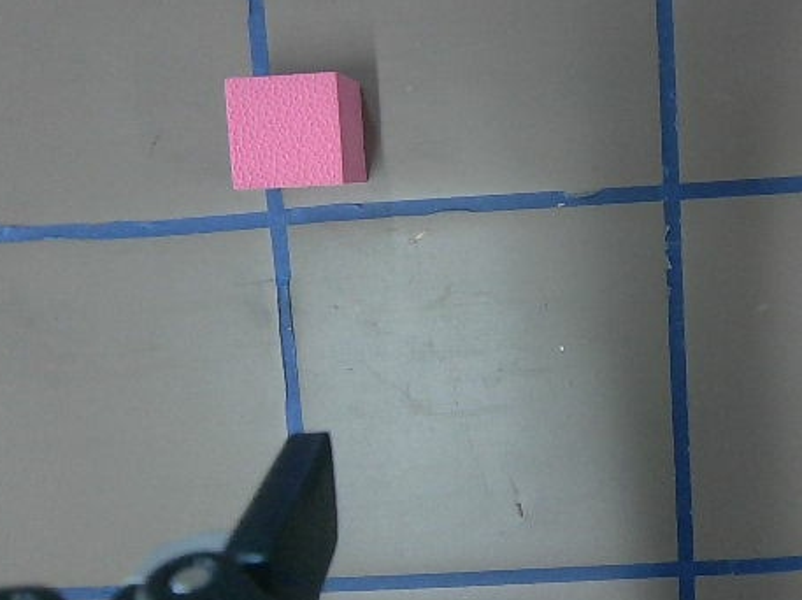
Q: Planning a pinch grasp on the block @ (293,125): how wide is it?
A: approx. 7.3 cm
